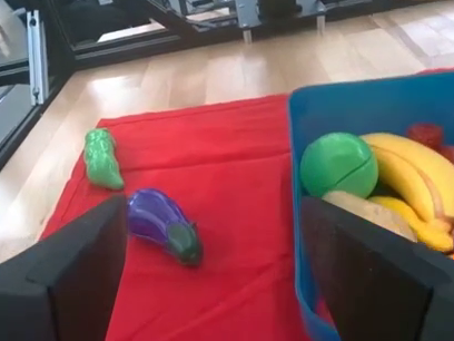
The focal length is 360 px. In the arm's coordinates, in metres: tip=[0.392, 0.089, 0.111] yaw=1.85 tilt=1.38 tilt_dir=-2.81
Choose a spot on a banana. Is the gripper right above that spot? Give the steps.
Banana: pixel (426, 174)
Spot straight below the gripper: below the picture
Error right in the picture ≈ 0.121 m
Error up in the picture ≈ 0.096 m
Picture right, in the arm's axes = (cos(yaw), sin(yaw)) = (cos(1.85), sin(1.85)) = (-0.276, 0.961)
Picture up, in the arm's axes = (-sin(yaw), cos(yaw)) = (-0.961, -0.276)
Move = error right * picture right + error up * picture up = 0.121 * (-0.276, 0.961) + 0.096 * (-0.961, -0.276) = (-0.126, 0.090) m
Goal = tip + move = (0.392, 0.089) + (-0.126, 0.090) = (0.266, 0.179) m
Distance to move = sqrt((-0.126)^2 + 0.090^2) = 0.155 m
Lined up (within 0.02 m)? 0.155 >= 0.02, so no
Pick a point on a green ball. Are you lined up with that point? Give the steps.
Green ball: pixel (338, 165)
Spot straight below the gripper: below the picture
Error right in the picture ≈ 0.072 m
Error up in the picture ≈ 0.105 m
Picture right, in the arm's axes = (cos(yaw), sin(yaw)) = (cos(1.85), sin(1.85)) = (-0.276, 0.961)
Picture up, in the arm's axes = (-sin(yaw), cos(yaw)) = (-0.961, -0.276)
Move = error right * picture right + error up * picture up = 0.072 * (-0.276, 0.961) + 0.105 * (-0.961, -0.276) = (-0.121, 0.040) m
Goal = tip + move = (0.392, 0.089) + (-0.121, 0.040) = (0.271, 0.129) m
Distance to move = sqrt((-0.121)^2 + 0.040^2) = 0.127 m
Lined up (within 0.02 m)? 0.127 >= 0.02, so no
